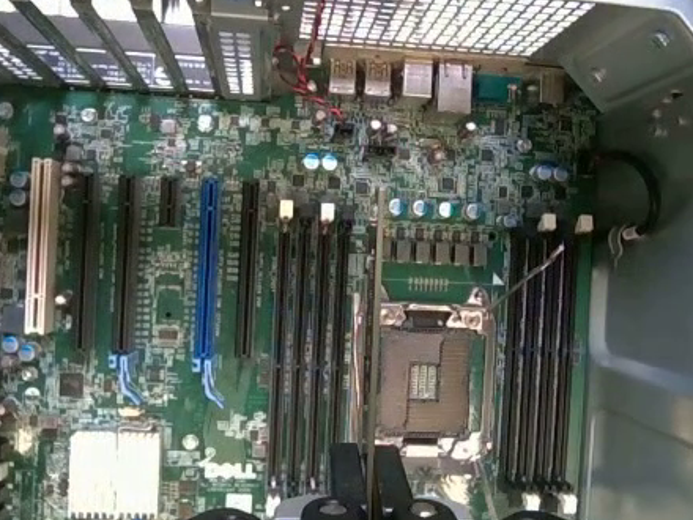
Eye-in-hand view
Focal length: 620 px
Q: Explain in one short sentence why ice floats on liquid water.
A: Ice floats because it is less dense than liquid water.
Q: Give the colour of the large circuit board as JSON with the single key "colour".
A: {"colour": "green"}
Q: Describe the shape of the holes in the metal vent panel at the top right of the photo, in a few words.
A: Small and roughly rounded
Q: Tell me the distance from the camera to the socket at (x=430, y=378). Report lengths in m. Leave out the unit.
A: 0.332
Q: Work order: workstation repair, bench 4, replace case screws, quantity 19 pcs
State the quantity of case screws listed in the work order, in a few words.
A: 19 pcs
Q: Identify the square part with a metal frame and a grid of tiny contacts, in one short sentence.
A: It is an empty CPU socket.
